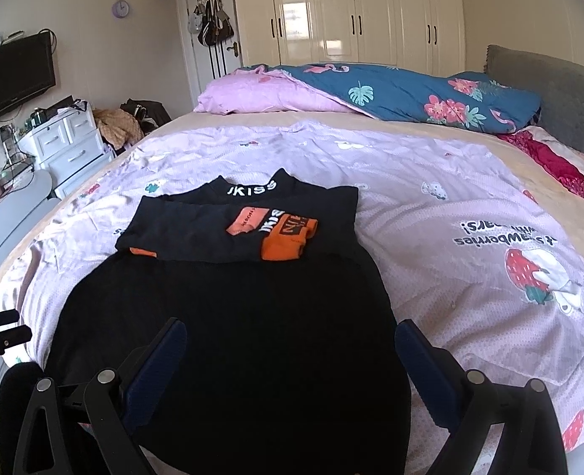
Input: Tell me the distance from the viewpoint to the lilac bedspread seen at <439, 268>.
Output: around 11 inches
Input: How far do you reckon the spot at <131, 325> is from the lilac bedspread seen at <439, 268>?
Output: around 15 inches
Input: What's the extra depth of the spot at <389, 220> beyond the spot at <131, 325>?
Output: around 5 inches
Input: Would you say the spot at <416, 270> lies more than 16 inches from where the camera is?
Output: no
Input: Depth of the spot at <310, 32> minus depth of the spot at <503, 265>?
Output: around 68 inches
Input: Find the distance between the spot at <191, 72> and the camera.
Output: around 112 inches
